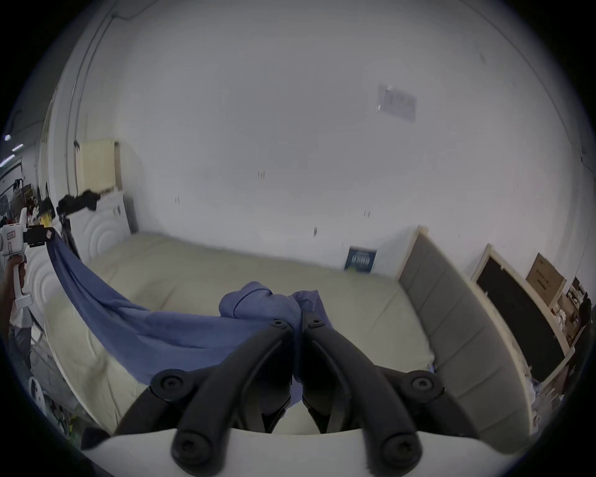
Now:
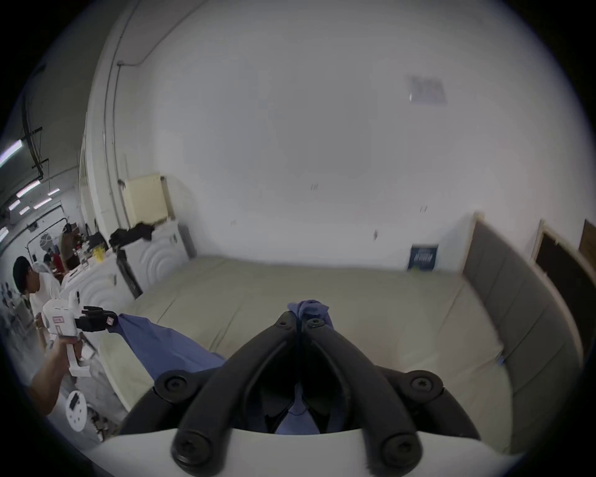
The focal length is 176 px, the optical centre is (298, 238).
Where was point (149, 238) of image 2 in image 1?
[94, 208]
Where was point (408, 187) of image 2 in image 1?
[355, 191]
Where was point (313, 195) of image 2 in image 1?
[259, 183]
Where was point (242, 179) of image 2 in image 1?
[192, 157]
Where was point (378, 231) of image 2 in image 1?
[317, 228]
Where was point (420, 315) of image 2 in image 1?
[349, 316]
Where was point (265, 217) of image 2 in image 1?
[209, 199]
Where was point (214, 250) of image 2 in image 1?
[156, 227]
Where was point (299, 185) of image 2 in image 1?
[246, 171]
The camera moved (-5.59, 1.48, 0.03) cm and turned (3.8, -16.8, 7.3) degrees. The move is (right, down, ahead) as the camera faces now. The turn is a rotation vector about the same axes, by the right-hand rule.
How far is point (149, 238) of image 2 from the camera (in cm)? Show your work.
In image 1: (94, 208)
Lens distortion: too large to triangulate
Depth ≈ 106.0 cm
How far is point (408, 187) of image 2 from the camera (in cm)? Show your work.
In image 1: (355, 191)
Lens distortion: too large to triangulate
Depth ≈ 78.9 cm
